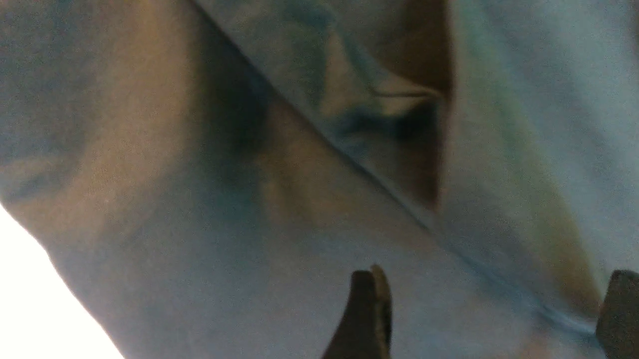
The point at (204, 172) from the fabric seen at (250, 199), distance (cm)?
The point at (204, 172) and the fabric seen at (250, 199) are 1.8 cm apart.
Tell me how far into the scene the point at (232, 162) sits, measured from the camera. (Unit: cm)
Measured from the camera, the point at (232, 162) is 15.6 cm away.
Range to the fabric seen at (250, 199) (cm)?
In camera coordinates, the fabric seen at (250, 199) has a depth of 15.9 cm.
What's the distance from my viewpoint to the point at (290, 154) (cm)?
The point at (290, 154) has a depth from the camera of 15.7 cm.
